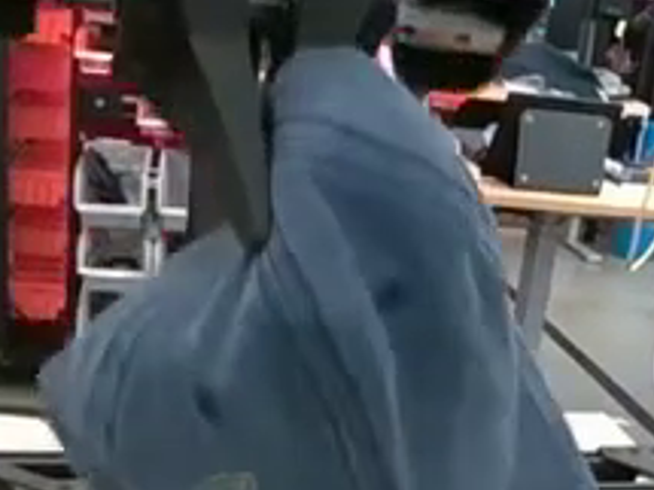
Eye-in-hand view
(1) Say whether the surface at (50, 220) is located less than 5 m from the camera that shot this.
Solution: Yes.
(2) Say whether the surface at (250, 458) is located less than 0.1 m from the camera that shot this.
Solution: No.
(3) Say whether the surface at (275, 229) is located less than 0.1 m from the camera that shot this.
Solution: No.
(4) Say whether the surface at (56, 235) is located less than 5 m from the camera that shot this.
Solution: Yes.
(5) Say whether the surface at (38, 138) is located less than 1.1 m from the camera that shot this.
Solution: No.
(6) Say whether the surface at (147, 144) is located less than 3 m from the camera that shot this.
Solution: Yes.
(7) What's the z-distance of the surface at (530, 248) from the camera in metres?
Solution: 2.70
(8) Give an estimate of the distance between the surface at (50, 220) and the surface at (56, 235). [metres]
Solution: 0.04
